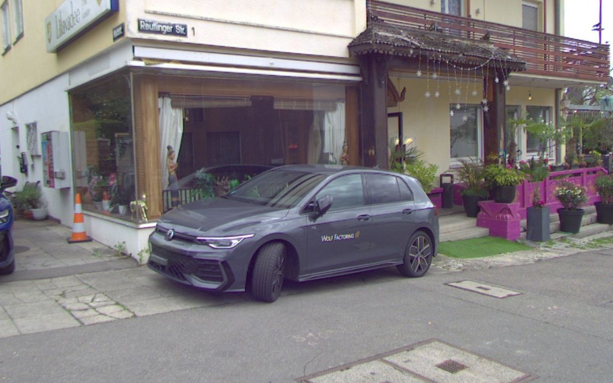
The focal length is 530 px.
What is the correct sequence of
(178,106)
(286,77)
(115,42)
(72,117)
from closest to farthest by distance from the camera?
(115,42), (178,106), (286,77), (72,117)

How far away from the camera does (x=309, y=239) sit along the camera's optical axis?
5.95 metres

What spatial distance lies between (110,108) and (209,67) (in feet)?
10.0

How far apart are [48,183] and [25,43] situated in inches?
156

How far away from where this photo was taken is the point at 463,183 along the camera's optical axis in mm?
13763

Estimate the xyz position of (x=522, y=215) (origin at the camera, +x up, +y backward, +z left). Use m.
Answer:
(-0.53, -12.68, -4.99)

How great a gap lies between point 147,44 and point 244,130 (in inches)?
204

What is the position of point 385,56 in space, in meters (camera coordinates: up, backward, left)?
(2.30, -9.34, -1.39)

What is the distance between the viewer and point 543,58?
13.5 m

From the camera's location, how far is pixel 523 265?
873 cm

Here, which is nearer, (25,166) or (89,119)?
(89,119)

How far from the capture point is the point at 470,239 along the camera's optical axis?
10.8 metres

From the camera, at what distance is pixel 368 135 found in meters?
9.54

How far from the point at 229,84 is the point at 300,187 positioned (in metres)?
1.97

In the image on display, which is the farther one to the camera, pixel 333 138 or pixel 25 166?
pixel 25 166

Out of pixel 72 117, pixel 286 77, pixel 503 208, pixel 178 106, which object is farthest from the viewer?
pixel 503 208

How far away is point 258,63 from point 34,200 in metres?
6.18

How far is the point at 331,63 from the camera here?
9049 millimetres

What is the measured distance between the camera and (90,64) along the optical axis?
27.2ft

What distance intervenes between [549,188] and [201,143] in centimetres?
868

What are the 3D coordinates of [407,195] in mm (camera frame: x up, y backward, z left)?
(-59, -7445, -1398)

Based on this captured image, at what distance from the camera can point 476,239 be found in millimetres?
10879

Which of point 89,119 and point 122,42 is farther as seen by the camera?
point 89,119
